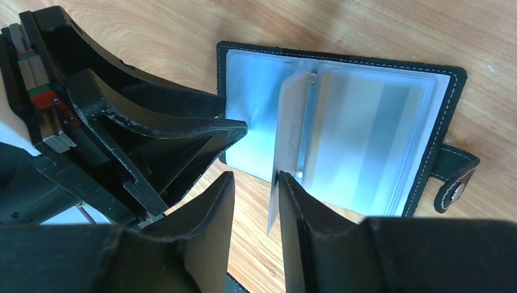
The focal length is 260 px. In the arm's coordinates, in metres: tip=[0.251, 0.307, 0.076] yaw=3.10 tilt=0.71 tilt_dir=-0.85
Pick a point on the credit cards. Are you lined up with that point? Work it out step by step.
Credit cards: pixel (365, 133)
Going straight down, the gripper lands at: (291, 142)
Error right in the image: about 0.052 m
Error up in the image: about 0.017 m
Image right, in the arm's axes = (cos(yaw), sin(yaw)) = (cos(3.10), sin(3.10)) = (-0.999, 0.042)
Image up, in the arm's axes = (-sin(yaw), cos(yaw)) = (-0.042, -0.999)
Move = error right * image right + error up * image up = 0.052 * (-0.999, 0.042) + 0.017 * (-0.042, -0.999) = (-0.053, -0.015) m
Goal = tip + move = (0.251, 0.307) + (-0.053, -0.015) = (0.198, 0.292) m
Distance to move = sqrt((-0.053)^2 + (-0.015)^2) = 0.055 m
Lined up (within 0.02 m)? 0.055 >= 0.02, so no
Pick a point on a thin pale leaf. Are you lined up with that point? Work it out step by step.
Thin pale leaf: pixel (291, 116)
Going straight down, the gripper lands at: (291, 142)
Error right in the image: about 0.014 m
Error up in the image: about 0.030 m
Image right, in the arm's axes = (cos(yaw), sin(yaw)) = (cos(3.10), sin(3.10)) = (-0.999, 0.042)
Image up, in the arm's axes = (-sin(yaw), cos(yaw)) = (-0.042, -0.999)
Move = error right * image right + error up * image up = 0.014 * (-0.999, 0.042) + 0.030 * (-0.042, -0.999) = (-0.015, -0.029) m
Goal = tip + move = (0.251, 0.307) + (-0.015, -0.029) = (0.236, 0.278) m
Distance to move = sqrt((-0.015)^2 + (-0.029)^2) = 0.033 m
Lined up (within 0.02 m)? 0.033 >= 0.02, so no
